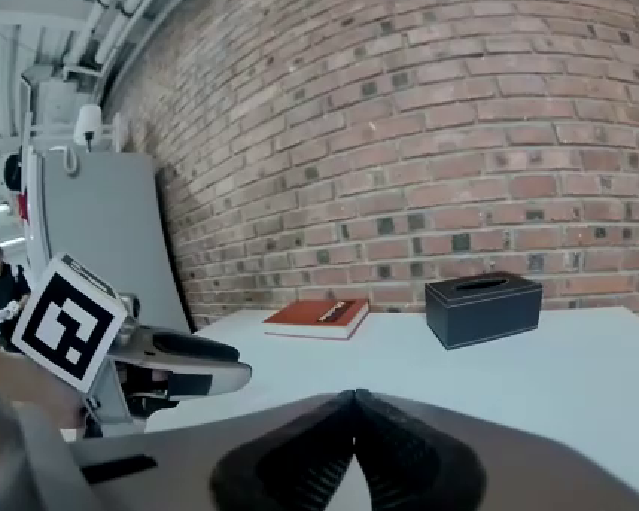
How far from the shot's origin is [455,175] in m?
0.429

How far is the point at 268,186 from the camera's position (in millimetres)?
683

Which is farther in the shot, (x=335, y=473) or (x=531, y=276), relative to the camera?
(x=531, y=276)

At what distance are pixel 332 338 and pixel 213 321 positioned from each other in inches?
28.96

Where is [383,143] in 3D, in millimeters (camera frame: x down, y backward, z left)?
(-268, -495, -144)

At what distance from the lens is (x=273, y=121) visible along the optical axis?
633 millimetres

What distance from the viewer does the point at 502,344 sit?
289 mm

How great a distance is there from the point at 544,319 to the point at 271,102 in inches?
35.49

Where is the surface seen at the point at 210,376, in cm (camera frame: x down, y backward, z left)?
(9.7, -16.7, 9.3)

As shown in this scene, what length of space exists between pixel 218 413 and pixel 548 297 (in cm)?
71.2

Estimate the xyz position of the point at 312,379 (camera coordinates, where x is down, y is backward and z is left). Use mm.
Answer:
(208, -350, 18)

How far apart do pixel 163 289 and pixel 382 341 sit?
0.958 m

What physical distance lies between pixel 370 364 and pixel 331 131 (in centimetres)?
55.1

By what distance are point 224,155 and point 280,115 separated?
26.2 centimetres

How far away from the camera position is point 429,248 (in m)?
0.484

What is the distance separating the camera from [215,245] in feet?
2.825

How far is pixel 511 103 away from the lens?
0.332 meters

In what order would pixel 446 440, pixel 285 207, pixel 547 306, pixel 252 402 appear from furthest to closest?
1. pixel 285 207
2. pixel 547 306
3. pixel 252 402
4. pixel 446 440

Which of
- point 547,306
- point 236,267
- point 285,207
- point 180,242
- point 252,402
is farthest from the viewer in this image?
point 180,242

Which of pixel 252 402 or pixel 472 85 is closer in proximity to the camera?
pixel 252 402

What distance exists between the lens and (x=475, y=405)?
0.653 feet

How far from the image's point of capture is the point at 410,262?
513 millimetres

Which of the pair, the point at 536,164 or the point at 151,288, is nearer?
the point at 536,164
